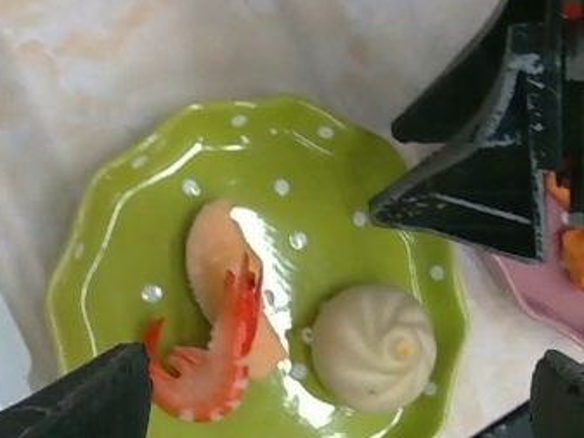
If the robot visits the pleated bun first and then the red shrimp, which way does it travel between them, right or left?

left

A vertical partition drawn in the image halfway between the pleated bun and the red shrimp splits the picture in two. Which part holds the pleated bun: left or right?

right

